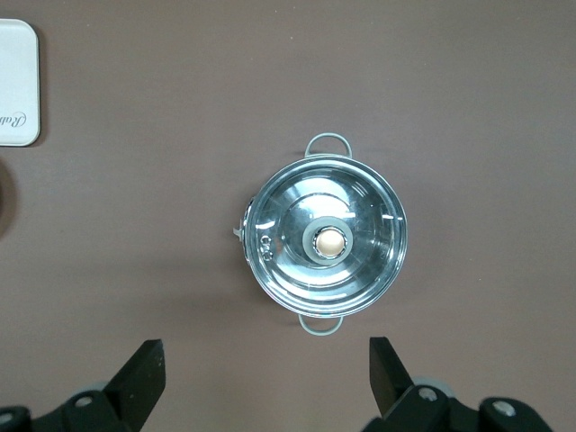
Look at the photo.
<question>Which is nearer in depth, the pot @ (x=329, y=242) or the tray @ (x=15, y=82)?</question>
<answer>pot</answer>
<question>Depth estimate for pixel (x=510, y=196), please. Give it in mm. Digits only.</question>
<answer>644</answer>
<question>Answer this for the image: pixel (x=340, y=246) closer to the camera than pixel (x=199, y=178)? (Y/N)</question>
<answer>Y</answer>
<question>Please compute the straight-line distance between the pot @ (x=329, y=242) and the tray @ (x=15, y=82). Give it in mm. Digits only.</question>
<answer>631</answer>
